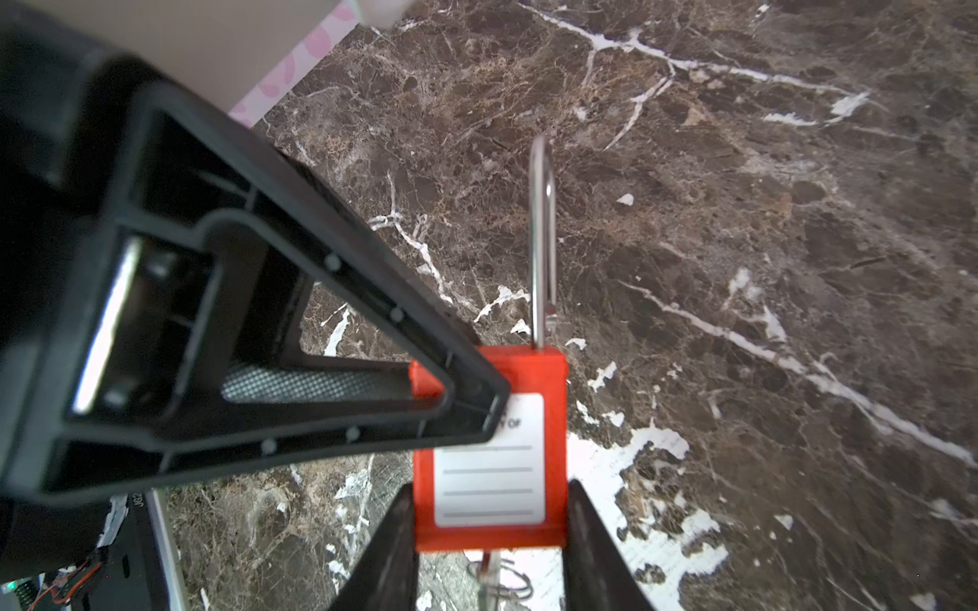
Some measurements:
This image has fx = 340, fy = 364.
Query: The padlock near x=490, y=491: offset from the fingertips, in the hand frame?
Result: right by 0.2 centimeters, up by 1.3 centimeters, back by 0.6 centimeters
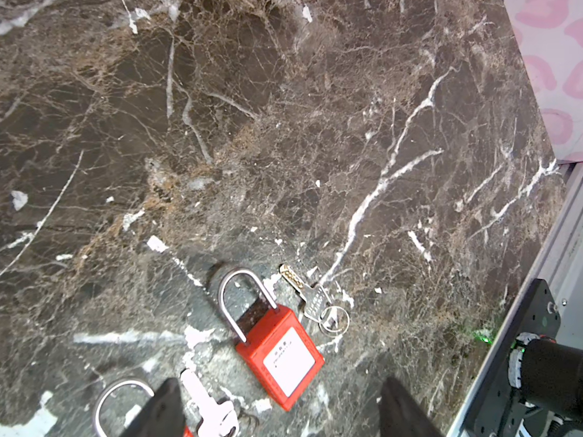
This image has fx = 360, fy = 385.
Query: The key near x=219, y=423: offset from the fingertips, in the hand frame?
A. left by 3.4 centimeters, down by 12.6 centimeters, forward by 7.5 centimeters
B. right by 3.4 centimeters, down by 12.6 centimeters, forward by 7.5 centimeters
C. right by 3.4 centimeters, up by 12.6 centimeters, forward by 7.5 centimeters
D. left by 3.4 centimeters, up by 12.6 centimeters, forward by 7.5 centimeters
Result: A.
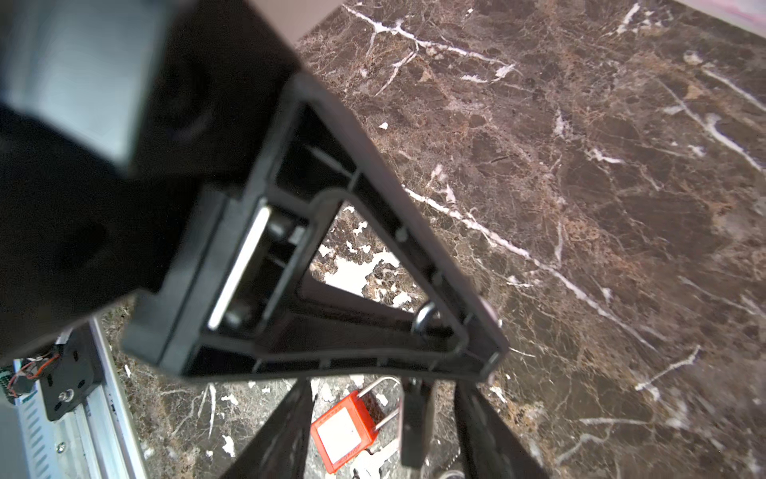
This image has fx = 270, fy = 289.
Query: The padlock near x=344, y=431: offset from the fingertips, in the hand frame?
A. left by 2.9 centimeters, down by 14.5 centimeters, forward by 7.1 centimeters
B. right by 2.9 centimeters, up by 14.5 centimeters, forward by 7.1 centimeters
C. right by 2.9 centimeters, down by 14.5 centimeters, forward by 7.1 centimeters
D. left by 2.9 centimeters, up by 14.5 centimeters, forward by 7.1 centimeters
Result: A.
